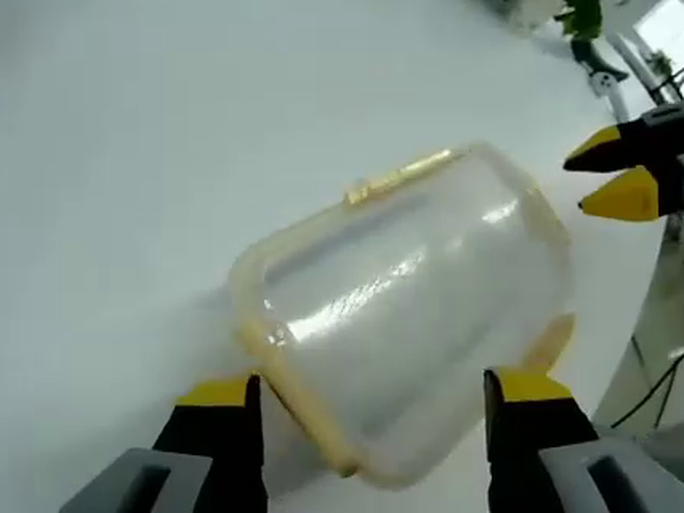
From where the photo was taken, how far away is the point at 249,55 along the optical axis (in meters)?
0.235

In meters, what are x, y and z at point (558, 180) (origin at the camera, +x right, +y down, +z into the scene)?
(0.246, -0.082, 0.324)

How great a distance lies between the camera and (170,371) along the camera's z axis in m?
0.154

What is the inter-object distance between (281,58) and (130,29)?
5.81 inches

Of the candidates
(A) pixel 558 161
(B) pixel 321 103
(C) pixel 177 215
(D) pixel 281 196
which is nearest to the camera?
(C) pixel 177 215

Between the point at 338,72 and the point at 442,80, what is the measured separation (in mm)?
122

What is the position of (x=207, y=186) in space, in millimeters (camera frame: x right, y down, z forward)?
(-83, -40, 193)

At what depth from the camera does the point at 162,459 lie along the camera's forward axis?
0.200ft

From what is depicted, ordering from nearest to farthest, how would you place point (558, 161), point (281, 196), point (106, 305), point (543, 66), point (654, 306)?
1. point (106, 305)
2. point (281, 196)
3. point (558, 161)
4. point (543, 66)
5. point (654, 306)

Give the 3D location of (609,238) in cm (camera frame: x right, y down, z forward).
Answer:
(33.7, -1.4, 33.3)

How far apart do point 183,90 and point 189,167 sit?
68 millimetres

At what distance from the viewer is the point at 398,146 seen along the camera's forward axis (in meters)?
0.254

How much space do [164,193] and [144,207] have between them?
15 mm

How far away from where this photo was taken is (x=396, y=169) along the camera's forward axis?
0.244 meters

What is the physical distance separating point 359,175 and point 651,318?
2.726m

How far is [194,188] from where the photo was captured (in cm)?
19.0

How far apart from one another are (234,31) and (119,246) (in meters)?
0.207

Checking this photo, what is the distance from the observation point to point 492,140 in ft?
0.990

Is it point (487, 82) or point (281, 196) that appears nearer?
point (281, 196)

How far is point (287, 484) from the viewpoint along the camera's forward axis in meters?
0.153

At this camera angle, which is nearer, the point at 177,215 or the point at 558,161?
the point at 177,215

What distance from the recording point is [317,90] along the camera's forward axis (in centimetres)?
24.6
